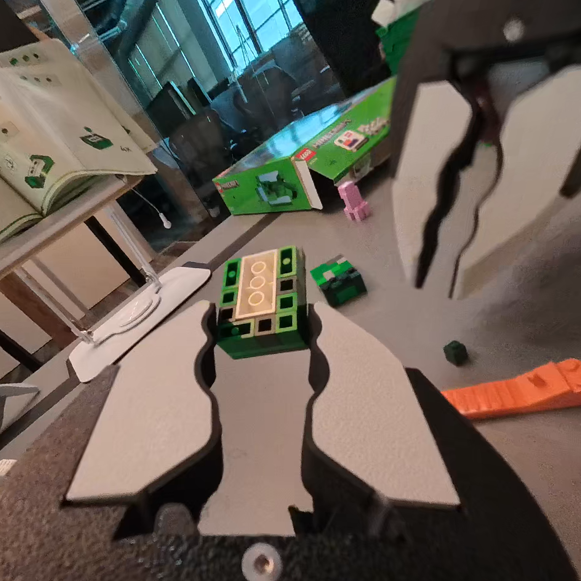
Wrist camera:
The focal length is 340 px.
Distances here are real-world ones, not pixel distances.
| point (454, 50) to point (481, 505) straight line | 17.7 cm |
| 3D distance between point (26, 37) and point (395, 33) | 54.8 cm |
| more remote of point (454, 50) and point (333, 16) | Point (333, 16) |
